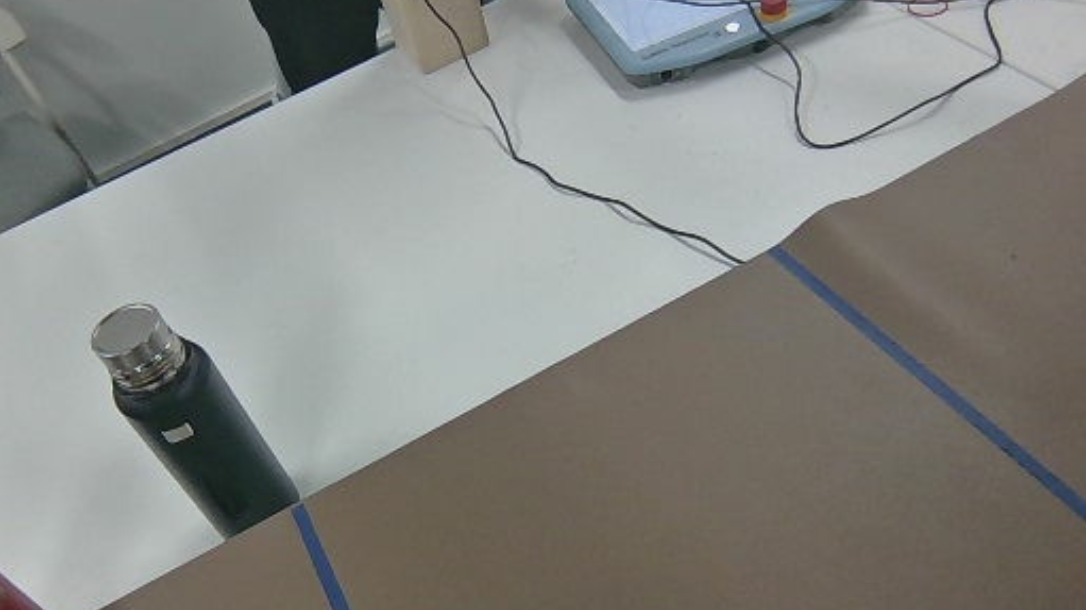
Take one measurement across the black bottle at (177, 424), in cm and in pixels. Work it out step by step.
True size ≈ 6.6 cm
Edges: (149, 444), (230, 389)
Size in the image = √((230 - 149)² + (444 - 389)²) = 98 px
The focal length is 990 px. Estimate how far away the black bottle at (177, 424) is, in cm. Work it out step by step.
Depth = focal length · true size / size in the image = 990 · 6.6 / 98 = 66.7 cm
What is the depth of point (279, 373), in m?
0.926
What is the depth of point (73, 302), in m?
1.063
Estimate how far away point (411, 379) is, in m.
0.886
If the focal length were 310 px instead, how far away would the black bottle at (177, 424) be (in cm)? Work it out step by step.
Depth = focal length · true size / size in the image = 310 · 6.6 / 98 = 20.9 cm
